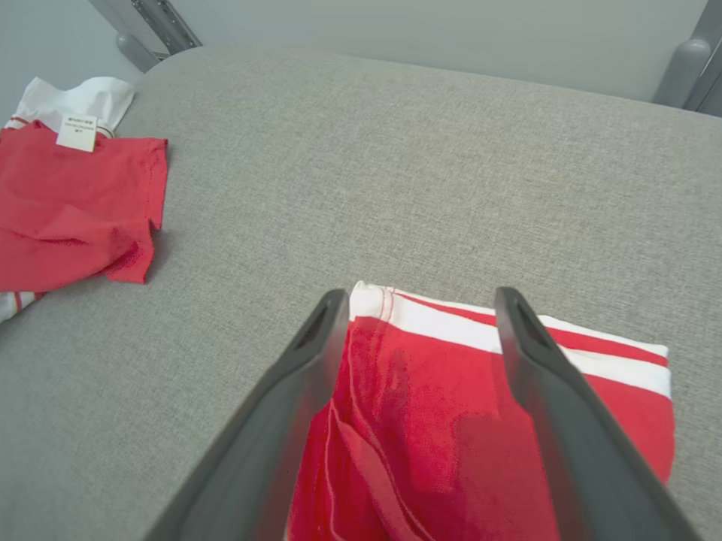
In this image, the depth of the folded red shorts @ (453, 420) is roughly seventeen centimetres.
Comparing the surface at (539, 363) and the surface at (717, 240), the smaller distance from the camera belongs to the surface at (539, 363).
The vector from the surface at (717, 240) to the folded red shorts @ (453, 420) has a length of nineteen centimetres.
The vector from the surface at (269, 465) to the surface at (539, 363) has a length of six centimetres.
